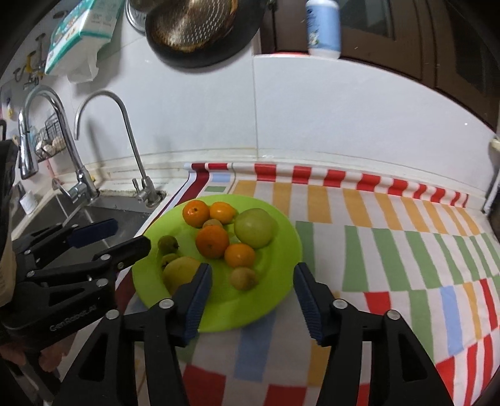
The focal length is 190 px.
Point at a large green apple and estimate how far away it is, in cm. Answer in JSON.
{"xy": [254, 227], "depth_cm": 22.5}
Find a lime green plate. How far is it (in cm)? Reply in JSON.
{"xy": [281, 255], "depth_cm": 22.4}
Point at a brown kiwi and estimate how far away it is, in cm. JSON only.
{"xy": [243, 277], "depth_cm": 19.3}
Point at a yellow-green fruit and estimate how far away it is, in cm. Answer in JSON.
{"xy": [179, 273], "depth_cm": 17.1}
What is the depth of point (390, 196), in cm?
32.6
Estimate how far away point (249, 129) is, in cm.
34.2
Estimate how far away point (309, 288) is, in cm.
9.0
